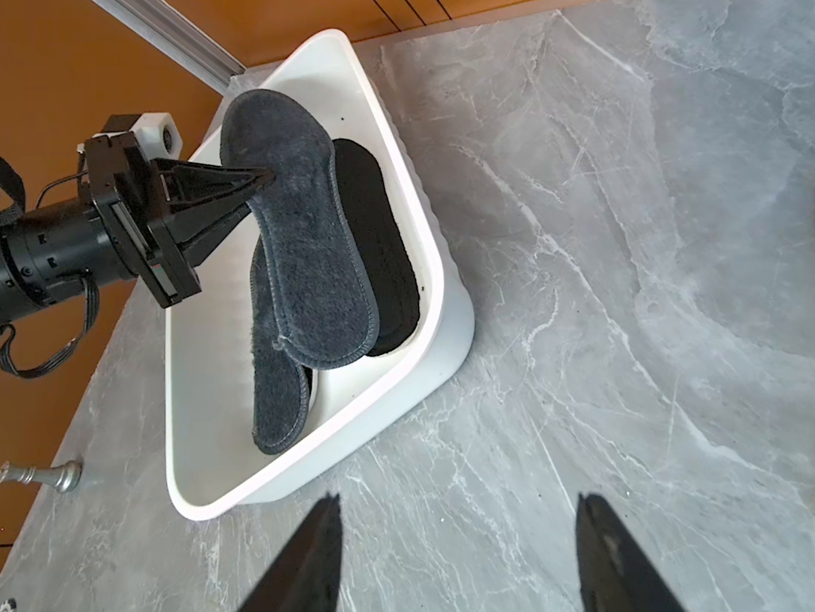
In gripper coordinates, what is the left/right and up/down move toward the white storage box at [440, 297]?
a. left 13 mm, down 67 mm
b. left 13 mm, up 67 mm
a
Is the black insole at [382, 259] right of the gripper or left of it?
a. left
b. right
a
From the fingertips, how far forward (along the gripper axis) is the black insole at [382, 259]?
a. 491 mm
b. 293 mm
b
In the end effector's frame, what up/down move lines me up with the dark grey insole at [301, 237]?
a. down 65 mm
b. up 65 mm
a
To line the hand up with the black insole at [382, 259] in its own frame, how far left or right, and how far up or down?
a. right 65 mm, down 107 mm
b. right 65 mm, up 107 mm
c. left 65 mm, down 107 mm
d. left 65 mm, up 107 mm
c
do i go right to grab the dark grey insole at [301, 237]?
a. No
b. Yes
a
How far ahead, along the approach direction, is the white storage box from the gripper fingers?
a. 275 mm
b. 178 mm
b
